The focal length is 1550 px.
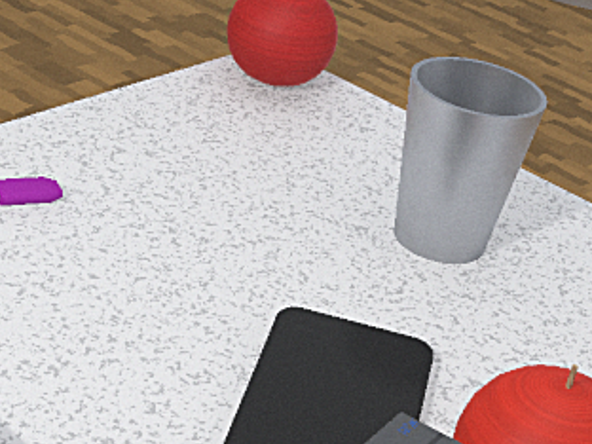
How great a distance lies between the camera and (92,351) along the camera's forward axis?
2.296ft

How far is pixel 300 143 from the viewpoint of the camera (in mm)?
924

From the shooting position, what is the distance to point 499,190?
2.656ft

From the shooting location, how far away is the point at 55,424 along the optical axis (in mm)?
650

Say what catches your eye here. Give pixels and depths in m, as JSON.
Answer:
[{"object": "phone", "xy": [312, 410], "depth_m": 0.676}, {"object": "cup", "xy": [462, 154], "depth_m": 0.789}]

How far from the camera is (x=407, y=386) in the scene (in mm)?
706
